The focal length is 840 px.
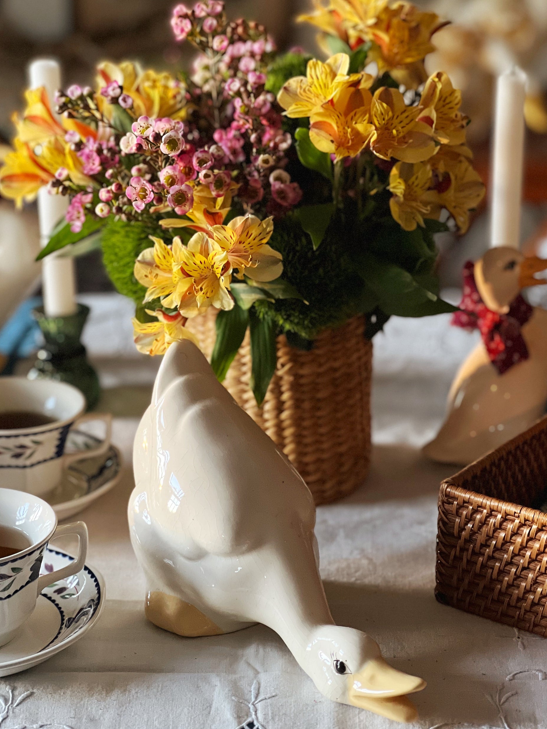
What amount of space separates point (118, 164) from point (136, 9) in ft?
8.13

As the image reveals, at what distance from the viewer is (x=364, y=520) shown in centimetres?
72

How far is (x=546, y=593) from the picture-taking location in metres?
0.55

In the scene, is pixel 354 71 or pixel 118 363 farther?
pixel 118 363

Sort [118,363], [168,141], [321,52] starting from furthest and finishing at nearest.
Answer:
[321,52] → [118,363] → [168,141]

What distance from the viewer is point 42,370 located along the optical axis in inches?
36.3

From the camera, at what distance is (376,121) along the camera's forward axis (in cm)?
56

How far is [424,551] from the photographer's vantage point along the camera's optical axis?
0.68m

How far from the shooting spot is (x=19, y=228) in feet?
3.39

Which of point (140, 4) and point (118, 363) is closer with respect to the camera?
point (118, 363)

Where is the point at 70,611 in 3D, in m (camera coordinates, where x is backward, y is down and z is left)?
(-0.56, 0.17, 0.14)

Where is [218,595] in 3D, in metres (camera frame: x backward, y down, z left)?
(-0.54, 0.15, 0.04)

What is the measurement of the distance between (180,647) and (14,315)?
738 mm

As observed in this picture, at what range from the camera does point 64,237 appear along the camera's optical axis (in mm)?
711

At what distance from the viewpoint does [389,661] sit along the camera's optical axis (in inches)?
21.2

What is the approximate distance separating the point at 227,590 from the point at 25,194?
38 cm

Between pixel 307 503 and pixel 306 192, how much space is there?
0.86 feet

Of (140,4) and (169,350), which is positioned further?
(140,4)

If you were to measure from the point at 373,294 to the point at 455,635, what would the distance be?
10.3 inches

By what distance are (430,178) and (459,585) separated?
294 mm

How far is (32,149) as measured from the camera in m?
0.69

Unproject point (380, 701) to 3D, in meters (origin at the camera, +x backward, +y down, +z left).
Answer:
(-0.47, 0.19, -0.06)

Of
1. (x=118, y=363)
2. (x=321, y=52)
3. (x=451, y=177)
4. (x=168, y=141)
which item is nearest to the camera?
(x=168, y=141)
